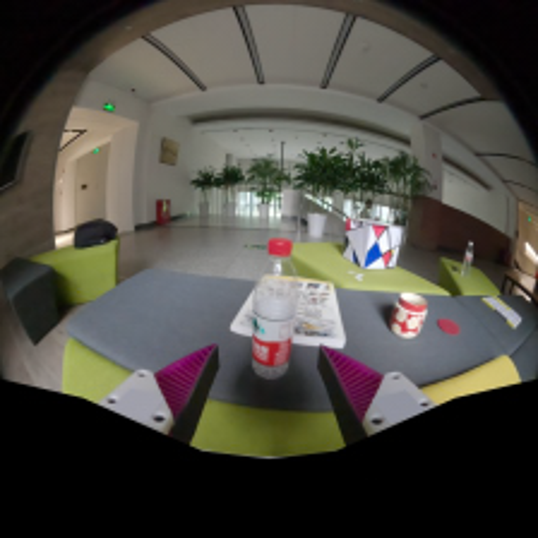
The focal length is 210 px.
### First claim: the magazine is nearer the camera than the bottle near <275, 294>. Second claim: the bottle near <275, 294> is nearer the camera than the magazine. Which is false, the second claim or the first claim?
The first claim

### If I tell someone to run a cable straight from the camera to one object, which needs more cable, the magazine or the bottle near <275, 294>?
The magazine

